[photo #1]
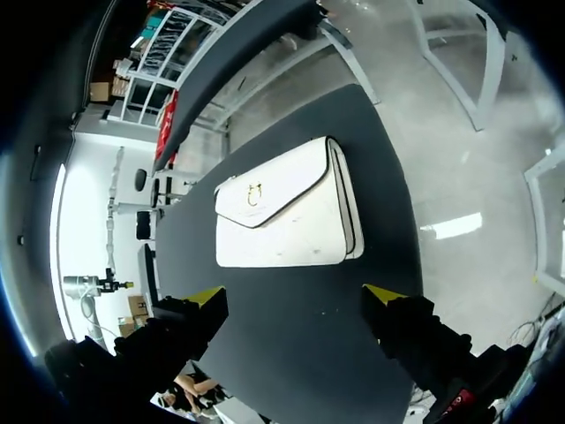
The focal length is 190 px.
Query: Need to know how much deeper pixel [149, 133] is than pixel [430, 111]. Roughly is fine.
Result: ~1924 mm
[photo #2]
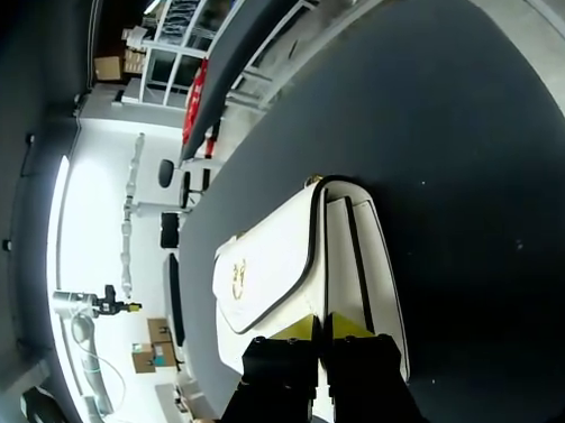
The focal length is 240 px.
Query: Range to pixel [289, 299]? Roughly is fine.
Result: ~139 mm
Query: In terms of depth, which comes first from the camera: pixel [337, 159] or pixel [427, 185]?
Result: pixel [427, 185]
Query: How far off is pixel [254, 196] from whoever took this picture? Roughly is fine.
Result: ~329 mm
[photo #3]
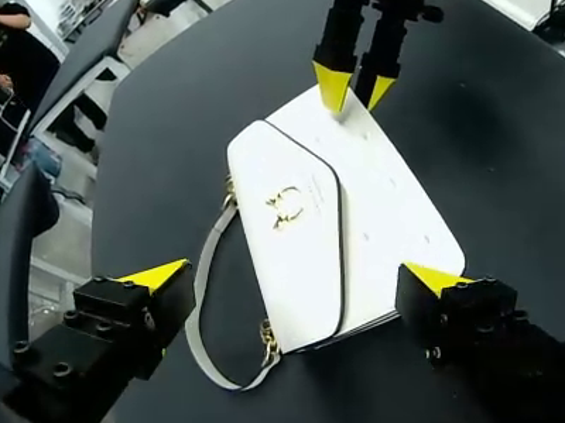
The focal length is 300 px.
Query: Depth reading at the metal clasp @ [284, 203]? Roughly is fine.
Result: ~219 mm
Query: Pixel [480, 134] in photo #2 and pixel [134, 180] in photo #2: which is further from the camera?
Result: pixel [134, 180] in photo #2
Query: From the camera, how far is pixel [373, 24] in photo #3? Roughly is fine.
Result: ~345 mm
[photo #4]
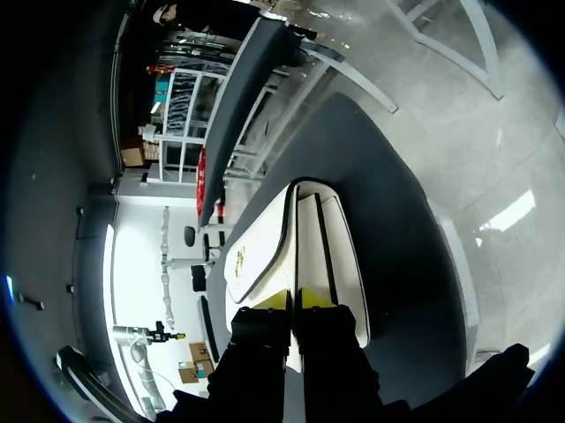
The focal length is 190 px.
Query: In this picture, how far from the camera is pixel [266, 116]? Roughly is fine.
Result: ~2262 mm
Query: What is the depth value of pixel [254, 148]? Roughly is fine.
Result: ~2544 mm
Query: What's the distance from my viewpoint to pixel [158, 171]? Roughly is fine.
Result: ~3061 mm
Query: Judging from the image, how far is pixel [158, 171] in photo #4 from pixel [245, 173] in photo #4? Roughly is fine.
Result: ~2523 mm
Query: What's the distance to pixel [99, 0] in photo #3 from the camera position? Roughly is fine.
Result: ~3411 mm
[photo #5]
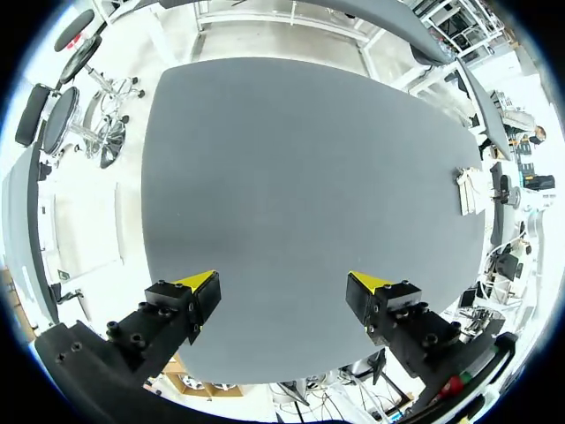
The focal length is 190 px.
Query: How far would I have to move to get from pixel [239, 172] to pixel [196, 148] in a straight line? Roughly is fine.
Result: ~84 mm
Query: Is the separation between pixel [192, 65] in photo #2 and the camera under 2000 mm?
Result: no
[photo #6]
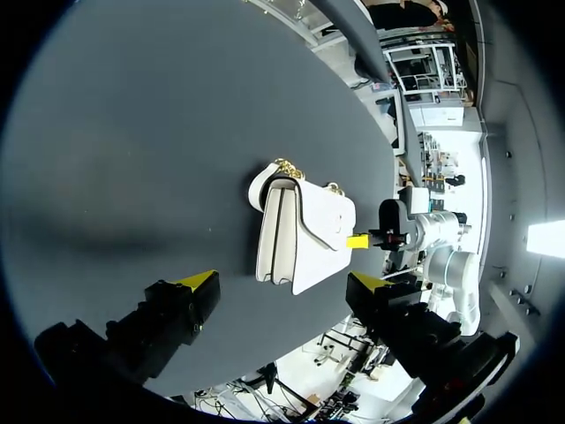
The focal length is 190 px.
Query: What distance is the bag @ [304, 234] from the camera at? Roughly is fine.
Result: ~204 mm
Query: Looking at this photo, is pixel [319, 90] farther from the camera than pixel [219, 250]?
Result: yes
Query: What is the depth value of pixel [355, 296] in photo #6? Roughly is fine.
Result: ~97 mm
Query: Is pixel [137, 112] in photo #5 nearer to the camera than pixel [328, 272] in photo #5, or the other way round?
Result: pixel [328, 272] in photo #5
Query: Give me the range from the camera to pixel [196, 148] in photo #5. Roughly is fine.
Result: ~267 mm
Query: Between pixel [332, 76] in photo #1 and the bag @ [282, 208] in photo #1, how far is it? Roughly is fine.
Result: ~1403 mm
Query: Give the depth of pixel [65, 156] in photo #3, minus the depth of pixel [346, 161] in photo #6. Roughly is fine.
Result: 995 mm
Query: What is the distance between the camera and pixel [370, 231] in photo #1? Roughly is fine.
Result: ~196 mm
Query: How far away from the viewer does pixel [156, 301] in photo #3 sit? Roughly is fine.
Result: ~84 mm
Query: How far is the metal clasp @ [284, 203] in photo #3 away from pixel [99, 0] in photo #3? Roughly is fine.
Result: ~5656 mm
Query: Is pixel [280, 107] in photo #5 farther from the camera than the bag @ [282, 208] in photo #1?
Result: yes
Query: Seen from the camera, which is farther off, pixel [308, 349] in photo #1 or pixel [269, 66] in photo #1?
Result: pixel [269, 66] in photo #1
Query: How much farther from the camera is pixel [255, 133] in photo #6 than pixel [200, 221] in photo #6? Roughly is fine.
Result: ~40 mm
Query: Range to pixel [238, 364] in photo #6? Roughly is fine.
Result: ~243 mm
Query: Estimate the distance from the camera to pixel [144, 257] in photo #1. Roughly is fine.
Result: ~1346 mm
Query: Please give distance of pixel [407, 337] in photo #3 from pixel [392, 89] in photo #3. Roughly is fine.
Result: ~248 mm
